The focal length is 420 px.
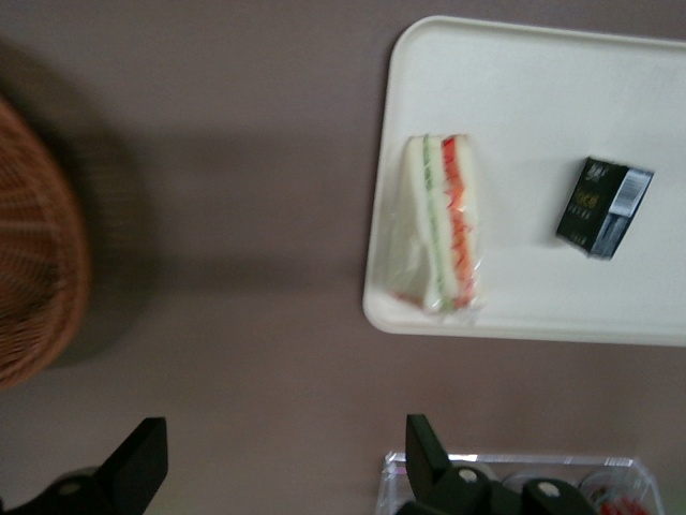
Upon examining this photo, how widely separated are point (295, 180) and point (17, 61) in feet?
0.73

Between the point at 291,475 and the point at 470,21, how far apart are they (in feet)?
1.60

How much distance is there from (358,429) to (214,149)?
0.33 meters

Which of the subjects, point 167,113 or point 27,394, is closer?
point 167,113

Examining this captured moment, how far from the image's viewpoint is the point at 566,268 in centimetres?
39.7

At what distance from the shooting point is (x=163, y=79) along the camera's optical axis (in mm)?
320

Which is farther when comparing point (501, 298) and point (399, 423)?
point (399, 423)

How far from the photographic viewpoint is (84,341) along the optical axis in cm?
40.1

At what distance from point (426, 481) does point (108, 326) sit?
37.3 centimetres

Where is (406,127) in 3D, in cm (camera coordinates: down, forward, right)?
(-11.2, 34.2, 5.0)

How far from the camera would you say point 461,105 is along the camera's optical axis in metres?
0.34

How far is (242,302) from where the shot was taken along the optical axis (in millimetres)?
394

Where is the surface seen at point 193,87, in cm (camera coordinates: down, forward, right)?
(-13.7, 32.3, -11.9)

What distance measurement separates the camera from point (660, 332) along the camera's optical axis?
1.411 feet

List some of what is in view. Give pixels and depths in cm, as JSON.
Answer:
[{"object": "cream tray", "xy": [535, 86], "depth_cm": 33.4}, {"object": "round reddish-brown basket", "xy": [31, 268], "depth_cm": 35.5}, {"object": "small black box", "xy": [604, 207], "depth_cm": 32.3}, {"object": "sandwich", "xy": [446, 235], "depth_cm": 31.2}]

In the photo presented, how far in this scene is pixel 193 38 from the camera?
0.31m

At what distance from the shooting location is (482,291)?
40.2 cm

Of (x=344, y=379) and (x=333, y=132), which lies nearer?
(x=333, y=132)
